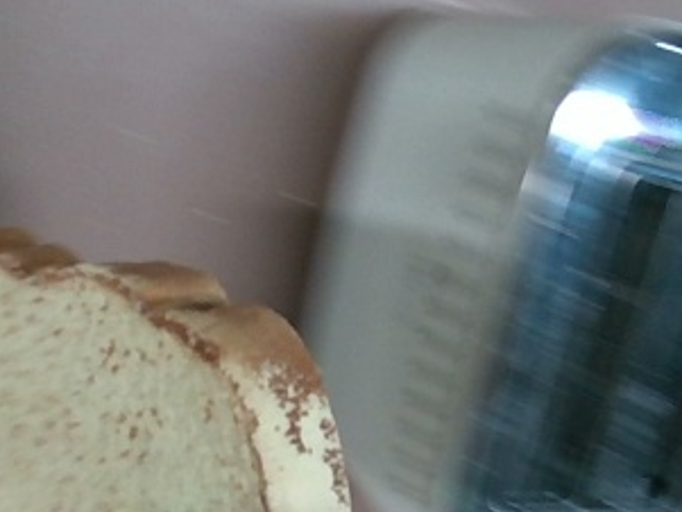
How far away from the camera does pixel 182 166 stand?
44.0cm

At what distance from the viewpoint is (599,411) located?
35.7 cm

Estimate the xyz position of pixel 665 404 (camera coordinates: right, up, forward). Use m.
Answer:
(0.137, -0.063, 0.367)

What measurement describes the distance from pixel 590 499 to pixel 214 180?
0.775ft

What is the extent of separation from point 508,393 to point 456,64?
0.469 ft

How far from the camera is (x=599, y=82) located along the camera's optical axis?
1.015 ft

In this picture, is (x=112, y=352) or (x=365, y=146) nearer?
(x=112, y=352)

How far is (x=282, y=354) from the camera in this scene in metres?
0.160

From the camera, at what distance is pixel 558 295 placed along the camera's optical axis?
328 millimetres

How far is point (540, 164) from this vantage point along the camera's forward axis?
1.031 feet

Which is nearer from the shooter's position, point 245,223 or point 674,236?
point 674,236

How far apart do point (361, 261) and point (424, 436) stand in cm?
10.4

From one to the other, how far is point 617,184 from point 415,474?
0.470 ft

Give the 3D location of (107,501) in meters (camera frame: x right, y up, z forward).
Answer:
(-0.049, -0.051, 0.180)

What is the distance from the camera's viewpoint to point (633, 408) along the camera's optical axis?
0.362 meters

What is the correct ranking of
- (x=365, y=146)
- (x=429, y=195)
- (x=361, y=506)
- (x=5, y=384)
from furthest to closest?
(x=361, y=506), (x=365, y=146), (x=429, y=195), (x=5, y=384)

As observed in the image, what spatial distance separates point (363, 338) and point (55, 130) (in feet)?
0.573

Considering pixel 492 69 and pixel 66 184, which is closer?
pixel 492 69

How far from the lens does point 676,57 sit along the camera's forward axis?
317 millimetres

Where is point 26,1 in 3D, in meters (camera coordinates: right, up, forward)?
(-0.140, 0.113, 0.395)

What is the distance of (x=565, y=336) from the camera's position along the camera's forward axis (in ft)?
1.105

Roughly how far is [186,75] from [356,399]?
6.95 inches

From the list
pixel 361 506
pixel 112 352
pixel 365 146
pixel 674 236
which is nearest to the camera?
pixel 112 352
